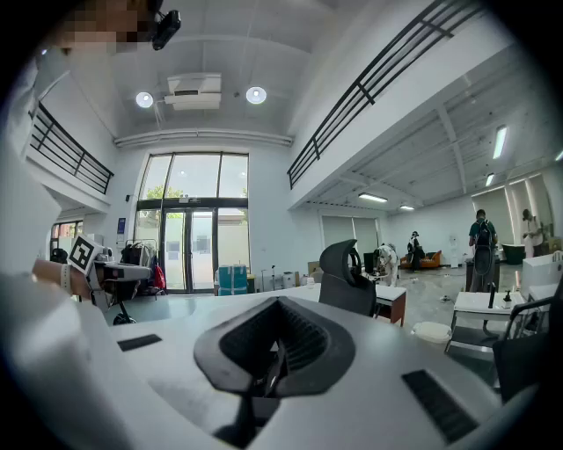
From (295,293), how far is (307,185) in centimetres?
230.6

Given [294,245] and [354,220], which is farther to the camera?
[354,220]

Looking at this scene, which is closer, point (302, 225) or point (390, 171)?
point (390, 171)

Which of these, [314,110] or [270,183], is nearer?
[314,110]

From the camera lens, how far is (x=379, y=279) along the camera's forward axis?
3.344m

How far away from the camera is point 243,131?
11.231 feet

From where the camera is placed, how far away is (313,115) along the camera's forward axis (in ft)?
8.787

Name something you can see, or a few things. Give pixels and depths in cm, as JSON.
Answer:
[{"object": "chair", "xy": [347, 276], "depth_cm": 38.0}]

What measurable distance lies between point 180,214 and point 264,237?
8.288ft

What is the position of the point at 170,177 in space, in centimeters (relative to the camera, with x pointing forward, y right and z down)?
(325.3, -346.6, -166.0)

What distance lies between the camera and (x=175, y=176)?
130.59 inches

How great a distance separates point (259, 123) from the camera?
367.1 centimetres

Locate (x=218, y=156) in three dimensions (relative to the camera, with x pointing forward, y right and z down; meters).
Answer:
(3.794, -2.070, -2.414)

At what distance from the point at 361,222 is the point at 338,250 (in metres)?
5.359

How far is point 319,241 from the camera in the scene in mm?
4147

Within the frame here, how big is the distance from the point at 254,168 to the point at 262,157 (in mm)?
508

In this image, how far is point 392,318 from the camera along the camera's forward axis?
3.597 ft

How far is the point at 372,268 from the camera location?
12.992 feet
